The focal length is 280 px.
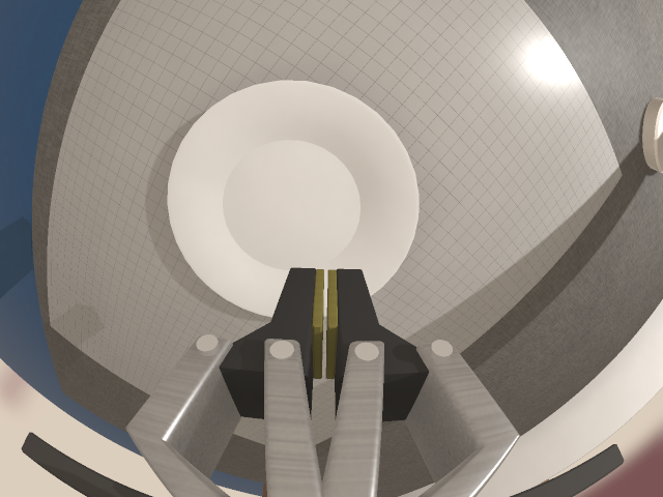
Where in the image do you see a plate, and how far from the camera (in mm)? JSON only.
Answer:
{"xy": [290, 192], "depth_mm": 188}

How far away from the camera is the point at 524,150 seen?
17.7 centimetres

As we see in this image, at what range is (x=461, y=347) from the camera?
0.274m

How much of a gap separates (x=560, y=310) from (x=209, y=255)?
382 mm

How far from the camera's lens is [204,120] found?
150mm

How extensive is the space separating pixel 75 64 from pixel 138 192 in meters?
0.134

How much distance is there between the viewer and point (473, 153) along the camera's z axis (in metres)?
0.180

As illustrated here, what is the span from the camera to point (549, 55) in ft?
0.454

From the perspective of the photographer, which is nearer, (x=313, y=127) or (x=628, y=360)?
(x=313, y=127)

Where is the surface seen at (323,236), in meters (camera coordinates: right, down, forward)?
(-0.006, -0.009, 0.204)

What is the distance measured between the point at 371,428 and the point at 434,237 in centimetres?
19.3

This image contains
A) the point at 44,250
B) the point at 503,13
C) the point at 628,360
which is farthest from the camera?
the point at 628,360

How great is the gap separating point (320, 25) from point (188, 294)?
0.778 ft

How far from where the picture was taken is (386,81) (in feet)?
0.518

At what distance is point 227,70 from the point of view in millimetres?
151

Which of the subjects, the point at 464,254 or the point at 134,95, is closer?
the point at 134,95

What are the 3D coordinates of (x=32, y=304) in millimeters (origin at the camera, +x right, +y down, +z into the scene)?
(-2301, 435, 1282)

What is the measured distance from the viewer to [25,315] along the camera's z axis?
1.343 meters
